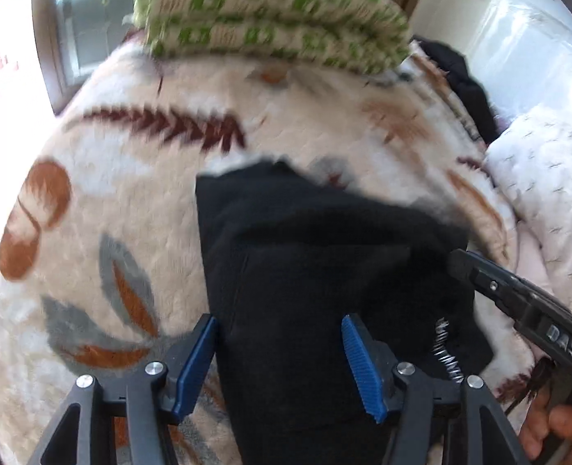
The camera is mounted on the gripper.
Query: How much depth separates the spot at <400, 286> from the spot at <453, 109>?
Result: About 0.263 metres
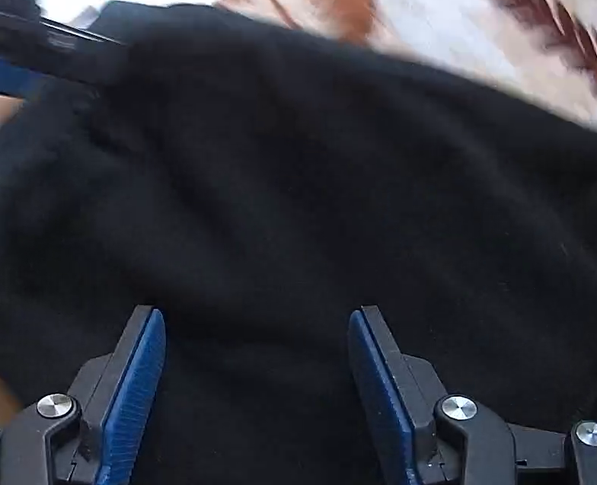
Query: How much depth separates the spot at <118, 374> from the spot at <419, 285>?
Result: About 0.048 metres
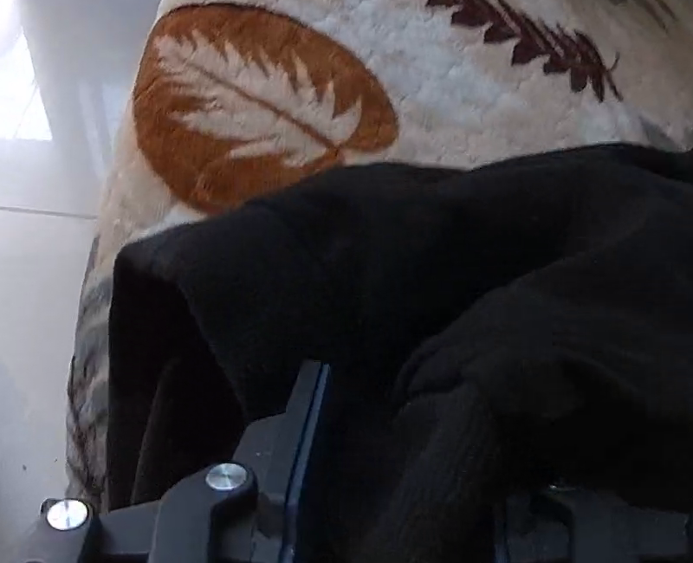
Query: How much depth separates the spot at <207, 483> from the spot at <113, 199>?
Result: About 0.129 metres
